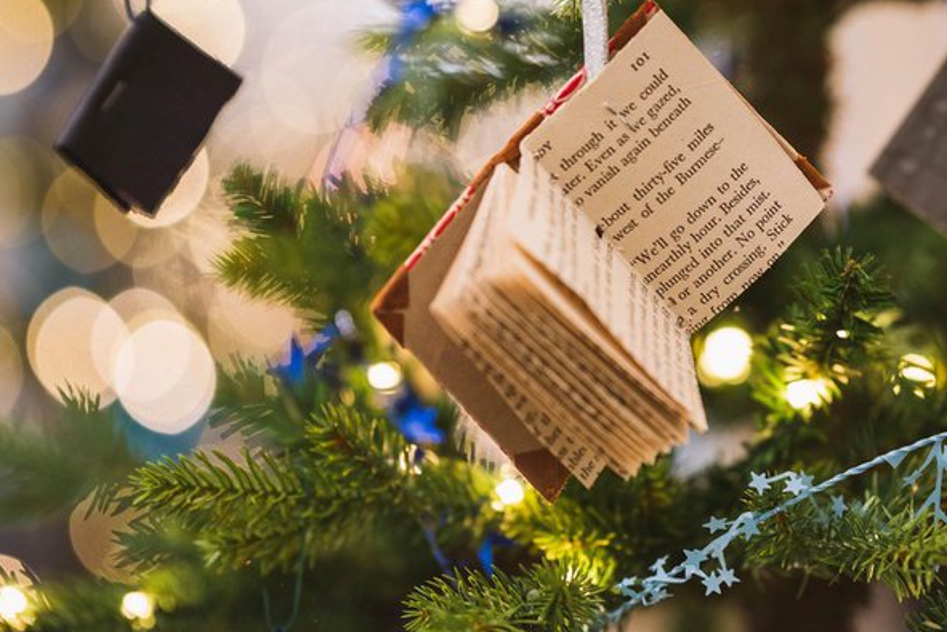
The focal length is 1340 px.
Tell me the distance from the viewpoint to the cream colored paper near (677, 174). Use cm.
~24.9 centimetres
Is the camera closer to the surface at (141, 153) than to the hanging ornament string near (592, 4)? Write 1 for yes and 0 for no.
0
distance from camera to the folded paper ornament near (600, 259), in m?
~0.237 metres
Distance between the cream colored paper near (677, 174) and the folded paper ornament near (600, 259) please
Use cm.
~2.4 centimetres
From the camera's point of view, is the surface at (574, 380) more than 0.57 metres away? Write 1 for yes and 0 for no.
0
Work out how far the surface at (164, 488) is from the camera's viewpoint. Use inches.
~11.4 inches
